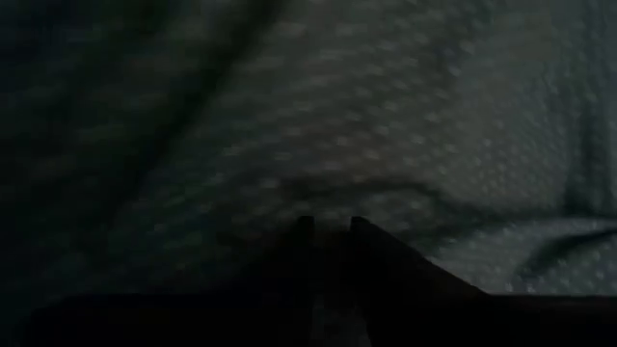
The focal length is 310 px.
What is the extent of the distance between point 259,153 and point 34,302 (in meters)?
0.076

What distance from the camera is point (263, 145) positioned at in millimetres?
103

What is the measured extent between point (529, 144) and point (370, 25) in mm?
100

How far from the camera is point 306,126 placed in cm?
10.7

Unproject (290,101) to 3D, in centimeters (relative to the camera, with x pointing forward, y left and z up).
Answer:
(10.5, 0.7, 2.5)

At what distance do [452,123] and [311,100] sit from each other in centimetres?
6.4

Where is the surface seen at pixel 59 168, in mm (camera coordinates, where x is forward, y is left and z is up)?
(86, 70, 2)

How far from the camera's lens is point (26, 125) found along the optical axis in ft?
0.266

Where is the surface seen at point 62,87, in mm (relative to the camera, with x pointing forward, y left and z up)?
(83, 67, 24)

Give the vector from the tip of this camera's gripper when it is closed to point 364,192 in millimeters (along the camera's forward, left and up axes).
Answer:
(6, -10, 13)

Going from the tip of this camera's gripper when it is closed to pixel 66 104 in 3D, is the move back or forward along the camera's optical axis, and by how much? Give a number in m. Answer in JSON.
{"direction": "back", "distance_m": 0.026}

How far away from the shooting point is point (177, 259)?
0.095 m

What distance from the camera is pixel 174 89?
0.306 feet

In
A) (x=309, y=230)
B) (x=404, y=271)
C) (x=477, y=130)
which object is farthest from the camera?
(x=477, y=130)

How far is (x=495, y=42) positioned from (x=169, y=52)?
0.134 meters

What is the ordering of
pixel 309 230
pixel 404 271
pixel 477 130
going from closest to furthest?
pixel 404 271 < pixel 309 230 < pixel 477 130

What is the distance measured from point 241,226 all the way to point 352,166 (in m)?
0.045

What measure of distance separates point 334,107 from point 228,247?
0.059m

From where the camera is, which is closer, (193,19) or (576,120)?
(193,19)

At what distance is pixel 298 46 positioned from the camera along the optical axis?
0.103 metres

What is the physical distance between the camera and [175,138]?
3.73 inches

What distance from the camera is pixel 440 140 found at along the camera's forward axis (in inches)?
5.02

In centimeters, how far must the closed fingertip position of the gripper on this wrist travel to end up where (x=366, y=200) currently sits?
1.6

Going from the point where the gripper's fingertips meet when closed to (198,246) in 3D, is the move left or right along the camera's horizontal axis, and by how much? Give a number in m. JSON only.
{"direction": "left", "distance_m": 0.045}

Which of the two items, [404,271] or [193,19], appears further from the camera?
[193,19]

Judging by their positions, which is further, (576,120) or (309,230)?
(576,120)

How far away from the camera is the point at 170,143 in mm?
94
